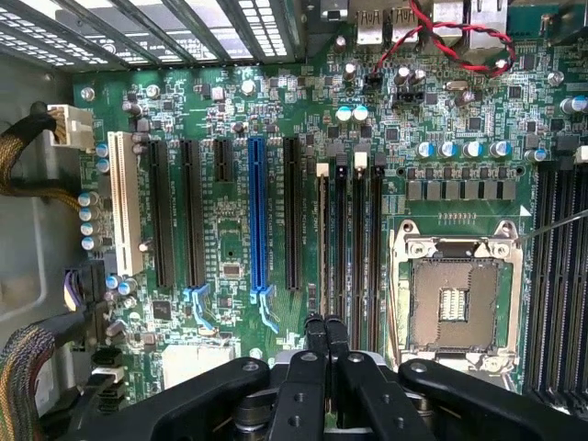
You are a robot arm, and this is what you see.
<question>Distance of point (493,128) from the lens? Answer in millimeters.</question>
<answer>203 millimeters</answer>
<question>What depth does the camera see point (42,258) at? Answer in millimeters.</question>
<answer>208 millimeters</answer>
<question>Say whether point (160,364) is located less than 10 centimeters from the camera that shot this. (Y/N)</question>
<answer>N</answer>
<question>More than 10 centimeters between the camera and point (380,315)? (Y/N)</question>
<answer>Y</answer>
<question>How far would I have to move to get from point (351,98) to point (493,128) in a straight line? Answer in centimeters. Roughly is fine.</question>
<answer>8 centimeters</answer>
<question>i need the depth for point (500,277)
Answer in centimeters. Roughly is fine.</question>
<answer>21 centimeters</answer>
